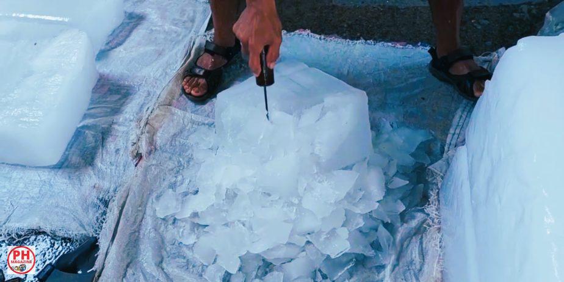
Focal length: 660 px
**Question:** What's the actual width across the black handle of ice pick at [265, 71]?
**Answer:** 3 centimetres

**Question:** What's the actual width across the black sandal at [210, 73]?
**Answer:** 8 centimetres

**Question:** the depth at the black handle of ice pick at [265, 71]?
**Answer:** 144 centimetres

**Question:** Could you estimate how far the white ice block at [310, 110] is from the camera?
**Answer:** 155 centimetres

